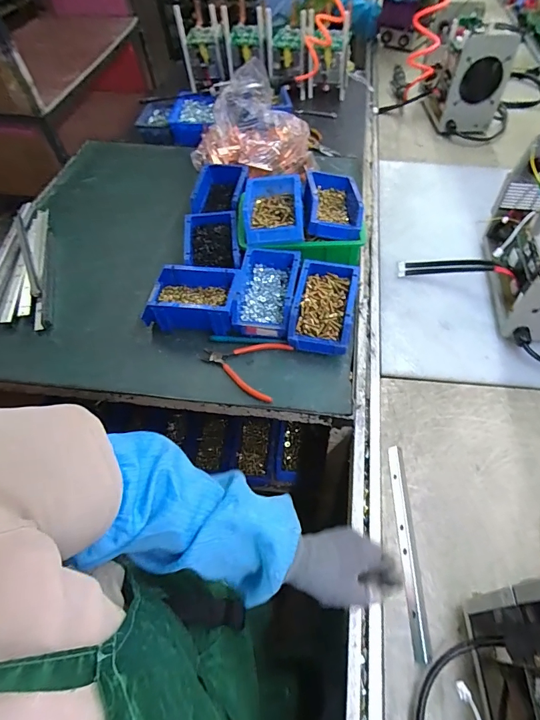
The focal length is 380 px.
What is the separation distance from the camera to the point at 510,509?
0.501 metres

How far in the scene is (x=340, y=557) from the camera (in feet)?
1.317

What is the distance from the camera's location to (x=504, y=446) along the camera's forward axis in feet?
1.826

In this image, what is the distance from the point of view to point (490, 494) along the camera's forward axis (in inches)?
20.40

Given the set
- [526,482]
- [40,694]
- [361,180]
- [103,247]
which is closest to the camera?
[40,694]

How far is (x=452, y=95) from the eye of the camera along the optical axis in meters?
0.996

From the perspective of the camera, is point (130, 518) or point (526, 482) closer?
point (130, 518)

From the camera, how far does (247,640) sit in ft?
1.619

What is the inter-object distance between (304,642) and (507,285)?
86.1 cm

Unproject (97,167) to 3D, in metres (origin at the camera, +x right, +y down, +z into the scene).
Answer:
(-0.448, -0.512, 1.079)

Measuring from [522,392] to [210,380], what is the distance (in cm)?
52.4

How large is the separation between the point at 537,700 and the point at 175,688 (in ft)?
1.051

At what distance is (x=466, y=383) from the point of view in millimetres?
625

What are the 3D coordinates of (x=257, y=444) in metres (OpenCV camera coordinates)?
(-0.023, 0.209, 0.969)

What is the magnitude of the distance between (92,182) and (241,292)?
64.5 centimetres

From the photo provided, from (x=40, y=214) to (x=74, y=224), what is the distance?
0.251 feet

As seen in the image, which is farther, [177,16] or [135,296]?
[177,16]

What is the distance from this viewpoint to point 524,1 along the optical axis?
1498mm

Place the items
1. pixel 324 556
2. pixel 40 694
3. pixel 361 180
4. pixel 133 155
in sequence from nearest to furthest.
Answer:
pixel 40 694, pixel 324 556, pixel 361 180, pixel 133 155

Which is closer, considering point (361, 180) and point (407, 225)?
point (407, 225)

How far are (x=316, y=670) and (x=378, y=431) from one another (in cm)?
54.6

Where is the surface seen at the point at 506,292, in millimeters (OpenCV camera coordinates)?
(472, -133, 711)

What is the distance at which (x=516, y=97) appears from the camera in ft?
3.898
